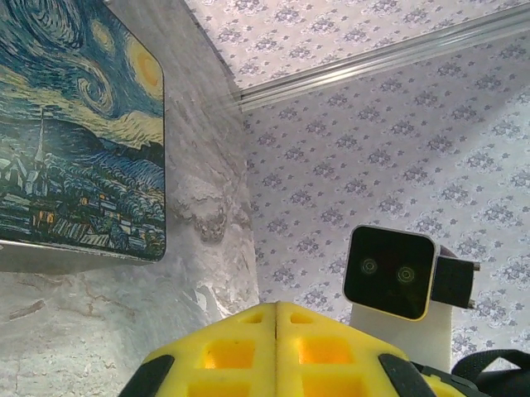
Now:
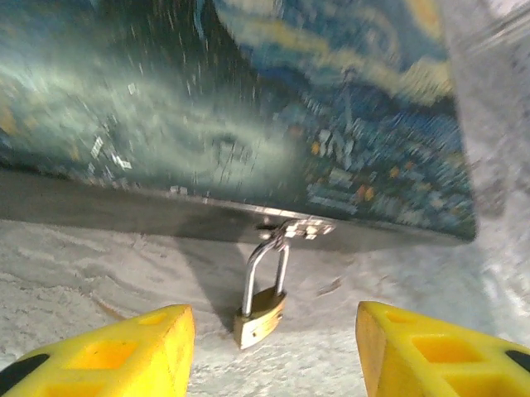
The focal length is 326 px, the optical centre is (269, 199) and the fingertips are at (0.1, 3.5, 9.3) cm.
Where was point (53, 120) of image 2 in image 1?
out of view
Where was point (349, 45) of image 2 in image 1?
[53, 87]
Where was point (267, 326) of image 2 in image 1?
out of view
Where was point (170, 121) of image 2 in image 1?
out of view
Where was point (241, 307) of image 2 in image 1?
out of view
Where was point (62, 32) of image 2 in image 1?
out of view
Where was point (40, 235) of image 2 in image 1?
out of view
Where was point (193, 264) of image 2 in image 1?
out of view
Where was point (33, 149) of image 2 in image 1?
out of view
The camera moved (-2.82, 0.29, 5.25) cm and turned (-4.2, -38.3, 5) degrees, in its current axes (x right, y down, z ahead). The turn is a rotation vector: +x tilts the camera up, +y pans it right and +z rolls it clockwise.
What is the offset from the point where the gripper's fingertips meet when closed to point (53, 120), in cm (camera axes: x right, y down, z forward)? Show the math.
In image 1: out of view, so can't triangulate
Depth by eye ≈ 7.7 cm
Right of the camera = (x - centre x) · depth / focal length = (53 - 269) · 7.7 / 326 = -5.1 cm
Down from the camera = (y - centre y) · depth / focal length = (120 - 199) · 7.7 / 326 = -1.9 cm
Offset = (right, down, depth) - fingertips = (-5.1, -1.9, 7.7) - (0.1, 3.5, 9.3) = (-5.2, -5.4, -1.6) cm
Between the fingers? no
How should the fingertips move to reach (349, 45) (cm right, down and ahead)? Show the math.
In image 1: (53, 87)
Lens distortion: small
With the camera's turn undone = (53, 87) rotated by (4.2, 38.3, -5) degrees = (286, 89)
Shift in x = 286 - 349 = -63 px
Pixels from centre = 286 - 269 = 17 px
Depth = (focal length · move right - pixels from centre · move ahead) / shift = (326 · (-2.82) - 17 · 5.25) / (-63) = (-919.32 - 89.25) / (-63) = -1008.57 / (-63) = 16.0 cm
Right of the camera = (x - centre x) · depth / focal length = (349 - 269) · 16.0 / 326 = 3.9 cm
Down from the camera = (y - centre y) · depth / focal length = (45 - 199) · 16.0 / 326 = -7.6 cm
Offset = (right, down, depth) - fingertips = (3.9, -7.6, 16.0) - (0.1, 3.5, 9.3) = (3.8, -11.1, 6.7) cm
Between the fingers? no
